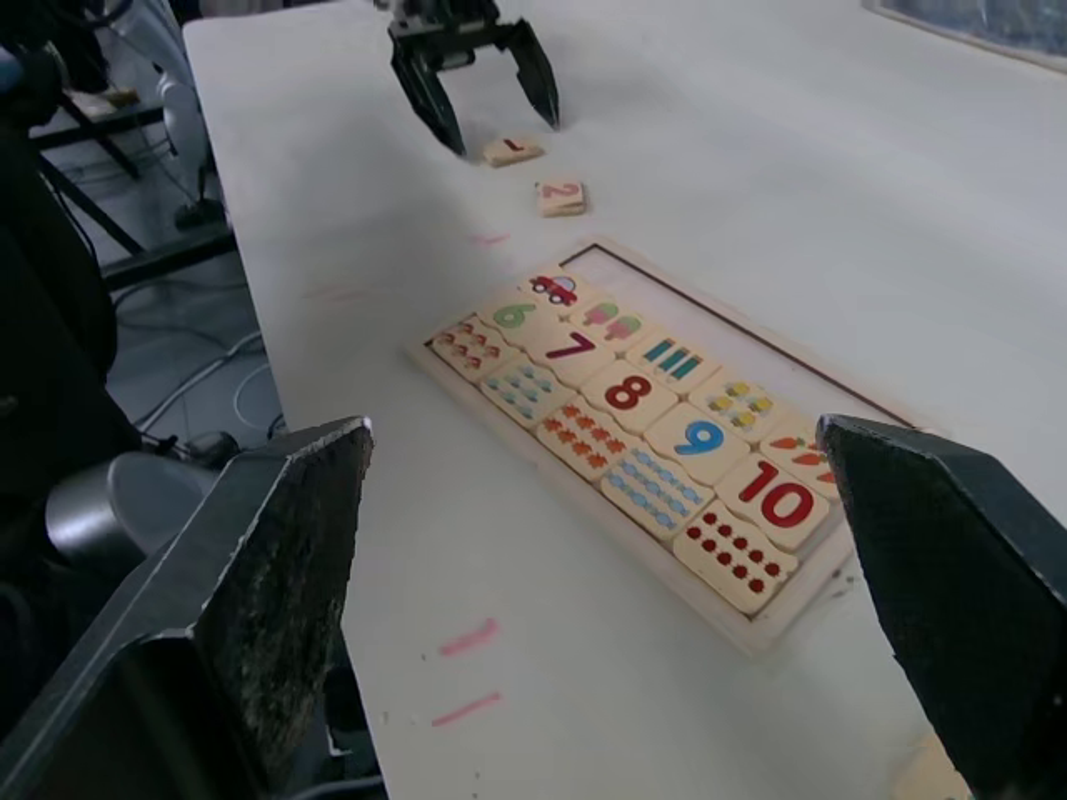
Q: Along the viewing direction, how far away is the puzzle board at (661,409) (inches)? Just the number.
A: 10.5
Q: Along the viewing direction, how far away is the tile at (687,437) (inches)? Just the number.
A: 10.1
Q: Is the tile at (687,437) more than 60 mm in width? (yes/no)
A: No
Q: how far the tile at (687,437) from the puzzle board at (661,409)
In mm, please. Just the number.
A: 17
